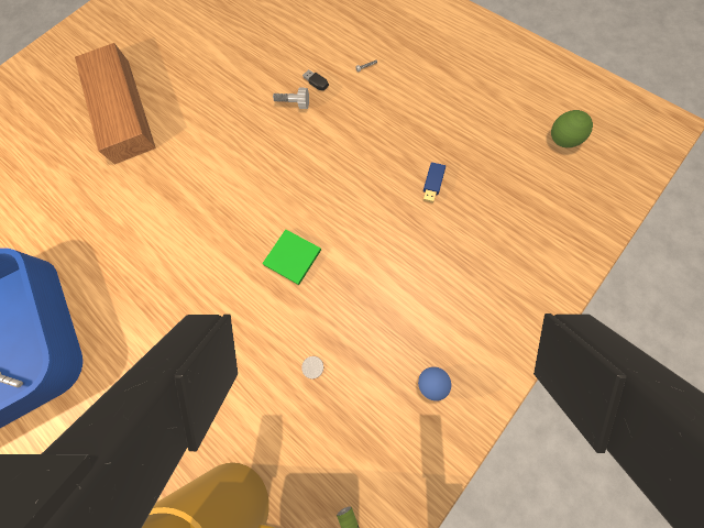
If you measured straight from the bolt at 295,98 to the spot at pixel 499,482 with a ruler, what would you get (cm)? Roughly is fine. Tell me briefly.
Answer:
As the crow flies, the bolt at 295,98 to the spot at pixel 499,482 is 114 cm.
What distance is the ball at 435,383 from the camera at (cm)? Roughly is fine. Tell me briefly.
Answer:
Measured from the camera, the ball at 435,383 is 30 cm away.
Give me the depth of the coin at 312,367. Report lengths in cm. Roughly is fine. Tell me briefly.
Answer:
Seen from the camera, the coin at 312,367 lies at a depth of 34 cm.
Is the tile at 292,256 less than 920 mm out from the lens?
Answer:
Yes
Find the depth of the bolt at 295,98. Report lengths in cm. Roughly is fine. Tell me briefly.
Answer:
Looking through the camera, the bolt at 295,98 is about 43 cm away.
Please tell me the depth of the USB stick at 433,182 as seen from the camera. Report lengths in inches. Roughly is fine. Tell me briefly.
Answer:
In this image, the depth of the USB stick at 433,182 is roughly 15 in.
